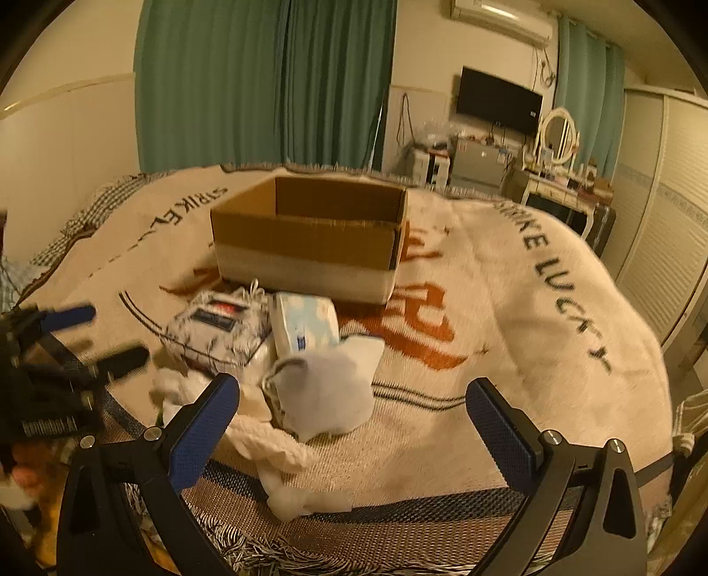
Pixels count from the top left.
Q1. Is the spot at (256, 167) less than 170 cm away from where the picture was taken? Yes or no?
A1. yes

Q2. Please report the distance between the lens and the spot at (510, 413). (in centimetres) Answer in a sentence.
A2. The spot at (510, 413) has a depth from the camera of 7.6 cm.

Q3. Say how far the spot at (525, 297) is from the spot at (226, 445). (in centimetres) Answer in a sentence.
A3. The spot at (525, 297) and the spot at (226, 445) sit about 36.5 cm from each other.

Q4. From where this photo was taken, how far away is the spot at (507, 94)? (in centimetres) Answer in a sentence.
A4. In this image, the depth of the spot at (507, 94) is roughly 142.3 cm.

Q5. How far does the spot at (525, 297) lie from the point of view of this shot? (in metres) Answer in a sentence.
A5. The spot at (525, 297) lies at roughly 0.299 m from the camera.

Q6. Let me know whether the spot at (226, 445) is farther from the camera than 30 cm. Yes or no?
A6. no

